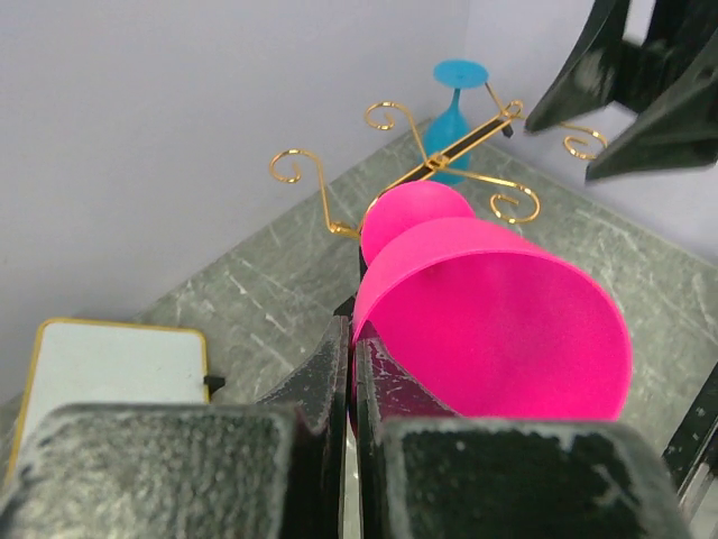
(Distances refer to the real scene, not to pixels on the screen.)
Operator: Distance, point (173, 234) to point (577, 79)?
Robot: 58.9 centimeters
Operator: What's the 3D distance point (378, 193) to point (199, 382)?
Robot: 48.3 centimeters
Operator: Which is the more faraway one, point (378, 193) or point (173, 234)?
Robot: point (378, 193)
